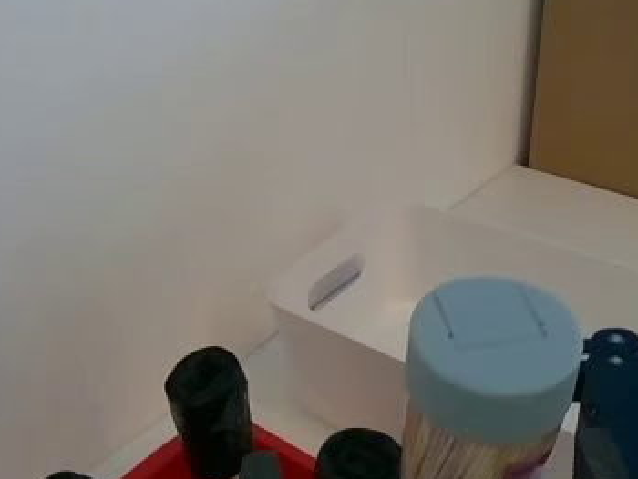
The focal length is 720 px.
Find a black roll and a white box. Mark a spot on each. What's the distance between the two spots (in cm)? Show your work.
Black roll: at (206, 392), depth ≈ 39.7 cm
White box: at (345, 301), depth ≈ 66.1 cm
Offset across the image ≈ 6.2 cm
Depth offset = 66.1 − 39.7 = 26.4 cm
Straight-line distance = √(offset across the image² + depth offset²) = √(6.2² + 26.4²) = 27.1 cm
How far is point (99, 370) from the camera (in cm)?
53.6
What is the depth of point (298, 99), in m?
0.627
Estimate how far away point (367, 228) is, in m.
0.662
